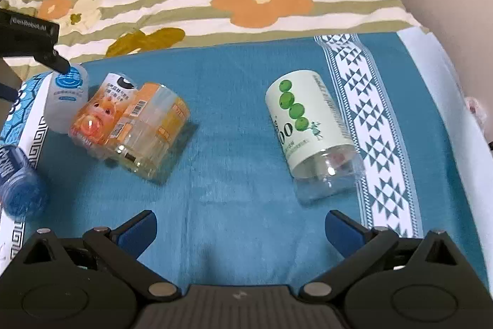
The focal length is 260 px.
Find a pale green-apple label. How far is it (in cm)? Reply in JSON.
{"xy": [304, 114], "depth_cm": 21.4}
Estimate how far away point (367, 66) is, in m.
0.312
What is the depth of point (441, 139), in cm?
25.4
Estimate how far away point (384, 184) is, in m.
0.243
